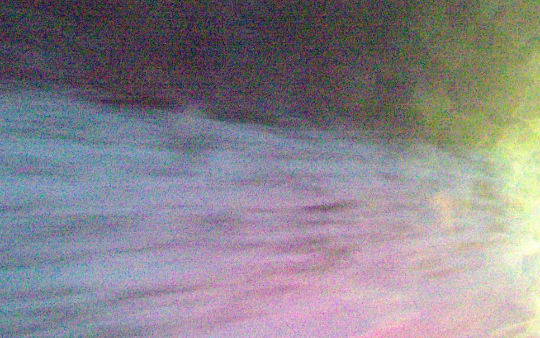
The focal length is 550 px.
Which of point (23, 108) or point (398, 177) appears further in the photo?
point (398, 177)

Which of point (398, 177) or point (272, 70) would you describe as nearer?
point (398, 177)

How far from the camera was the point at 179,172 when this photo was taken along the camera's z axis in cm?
575

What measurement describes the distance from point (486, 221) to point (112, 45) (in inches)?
244

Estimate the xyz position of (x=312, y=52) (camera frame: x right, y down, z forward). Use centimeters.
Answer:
(87, -235, 1174)

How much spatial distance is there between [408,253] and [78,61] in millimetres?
4614

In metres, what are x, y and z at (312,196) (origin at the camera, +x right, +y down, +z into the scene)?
(0.49, 0.31, 6.66)

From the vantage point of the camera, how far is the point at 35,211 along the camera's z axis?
4205 mm

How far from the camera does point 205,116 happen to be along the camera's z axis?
24.3 feet

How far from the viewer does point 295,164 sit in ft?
23.3

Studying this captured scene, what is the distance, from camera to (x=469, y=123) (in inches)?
520

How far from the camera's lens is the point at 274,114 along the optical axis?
333 inches

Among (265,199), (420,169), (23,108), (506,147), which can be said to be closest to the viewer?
(23,108)

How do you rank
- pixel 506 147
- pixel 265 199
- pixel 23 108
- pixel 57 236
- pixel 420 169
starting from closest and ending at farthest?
1. pixel 57 236
2. pixel 23 108
3. pixel 265 199
4. pixel 420 169
5. pixel 506 147

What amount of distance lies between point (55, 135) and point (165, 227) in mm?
1409

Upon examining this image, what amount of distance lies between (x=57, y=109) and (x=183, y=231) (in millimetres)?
1943

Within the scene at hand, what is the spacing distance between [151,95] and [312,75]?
3983 mm

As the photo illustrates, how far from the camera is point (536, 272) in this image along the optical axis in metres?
8.08

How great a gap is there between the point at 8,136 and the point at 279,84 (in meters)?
5.13

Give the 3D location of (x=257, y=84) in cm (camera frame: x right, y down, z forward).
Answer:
(-22, -133, 912)

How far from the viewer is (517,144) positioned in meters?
15.2

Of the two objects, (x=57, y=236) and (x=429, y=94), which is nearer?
(x=57, y=236)

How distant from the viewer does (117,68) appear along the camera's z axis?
6905 mm
